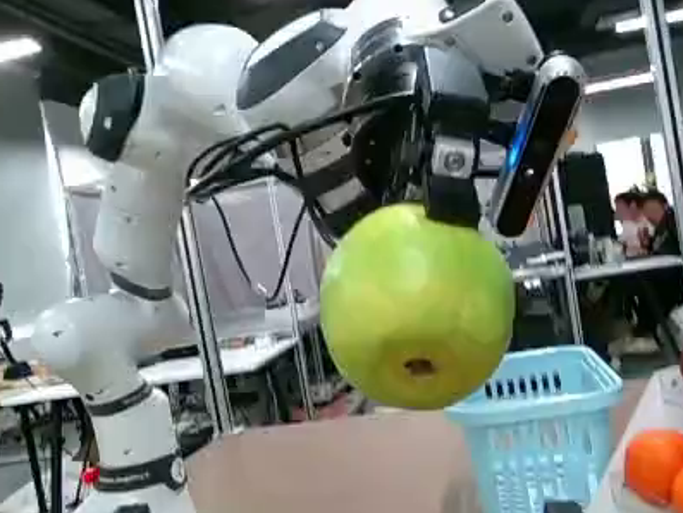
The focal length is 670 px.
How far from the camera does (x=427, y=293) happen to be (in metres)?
0.324

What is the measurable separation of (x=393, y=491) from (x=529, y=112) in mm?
842

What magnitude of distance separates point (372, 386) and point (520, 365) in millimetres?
763

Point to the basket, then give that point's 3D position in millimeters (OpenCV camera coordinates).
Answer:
(542, 436), at (251, 224, 807)

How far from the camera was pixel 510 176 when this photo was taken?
0.389m

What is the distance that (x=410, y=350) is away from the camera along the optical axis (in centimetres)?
32.9

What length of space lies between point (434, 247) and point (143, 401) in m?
0.687

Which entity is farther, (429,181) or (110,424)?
(110,424)

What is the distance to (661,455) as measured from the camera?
0.629 metres

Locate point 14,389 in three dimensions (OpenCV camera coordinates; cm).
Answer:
(-139.3, 57.3, 293.5)

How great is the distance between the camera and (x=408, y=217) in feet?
1.133

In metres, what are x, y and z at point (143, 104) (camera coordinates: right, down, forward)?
(-0.214, -0.166, 0.746)

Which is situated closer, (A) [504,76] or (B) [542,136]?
(B) [542,136]

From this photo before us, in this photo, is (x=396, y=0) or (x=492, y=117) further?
(x=396, y=0)

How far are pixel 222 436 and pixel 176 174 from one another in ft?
3.242

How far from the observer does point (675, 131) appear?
1338 mm

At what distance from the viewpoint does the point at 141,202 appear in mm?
821

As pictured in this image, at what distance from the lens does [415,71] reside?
1.233ft
